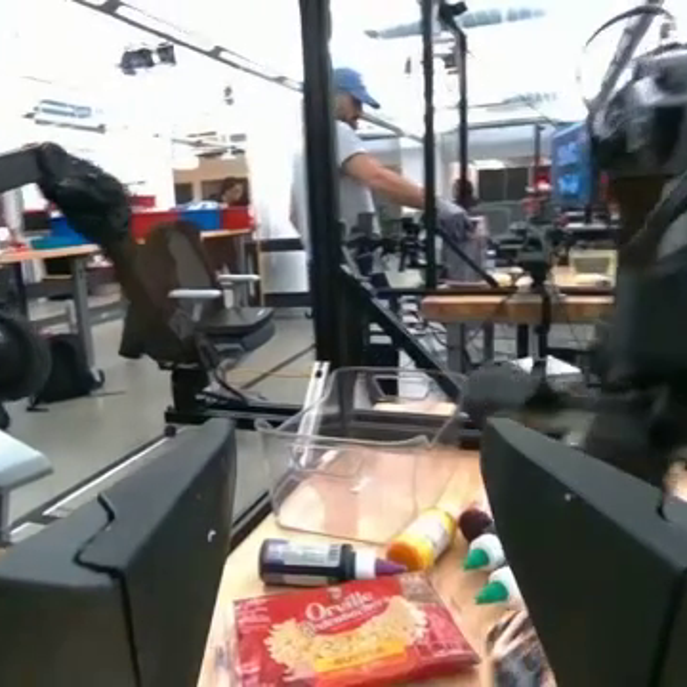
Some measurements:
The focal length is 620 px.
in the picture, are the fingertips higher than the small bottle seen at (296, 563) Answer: yes
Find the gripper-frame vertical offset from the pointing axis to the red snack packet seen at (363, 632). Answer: down: 29.4 centimeters
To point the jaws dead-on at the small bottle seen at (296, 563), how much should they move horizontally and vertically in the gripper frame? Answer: left: 2.1 centimeters, down: 29.6 centimeters
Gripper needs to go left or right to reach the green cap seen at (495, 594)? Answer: right
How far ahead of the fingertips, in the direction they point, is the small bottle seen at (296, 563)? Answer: around 31.6 centimeters
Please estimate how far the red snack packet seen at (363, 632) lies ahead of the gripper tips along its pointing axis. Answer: around 24.2 centimeters
